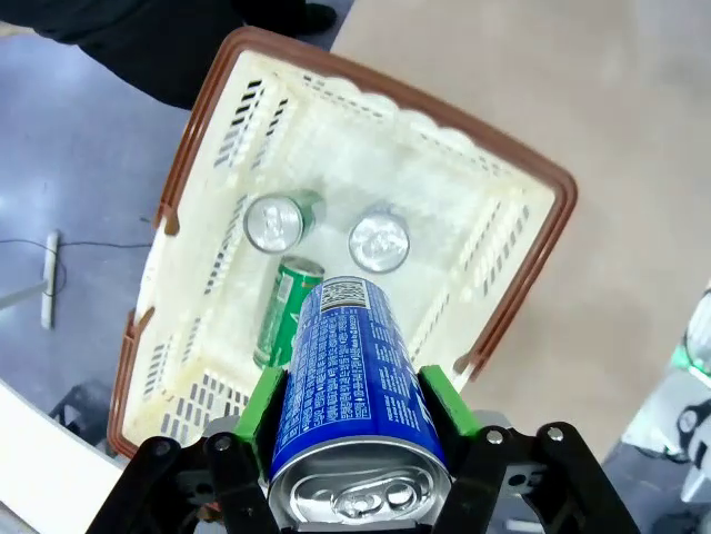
Which of the surface at 658,361 and the surface at 637,494 is the camera farther from? Answer in a sentence.

Of the surface at 658,361 and the surface at 637,494, the more distant from the viewpoint is the surface at 637,494.

What's the camera depth reading for the surface at 521,364 in cm? Answer in a sentence.

The camera depth at the surface at 521,364 is 47.0 cm.

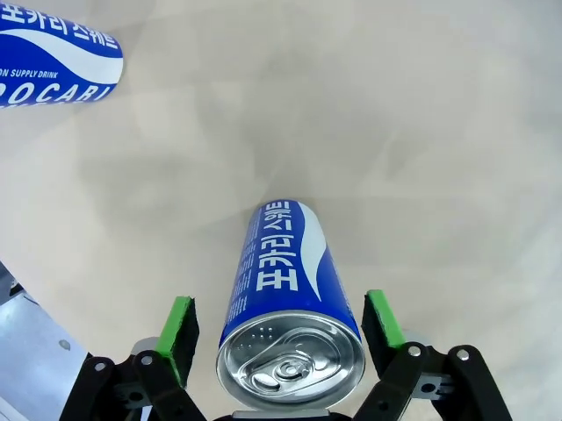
Which of the surface at 452,337 and the surface at 491,52 is the camera farther from? Answer in a sentence.

Of the surface at 452,337 and the surface at 491,52, the more distant from the viewpoint is the surface at 452,337.

What's the camera depth reading for the surface at 284,367 in cm? Answer in a sentence.

The camera depth at the surface at 284,367 is 10.2 cm.

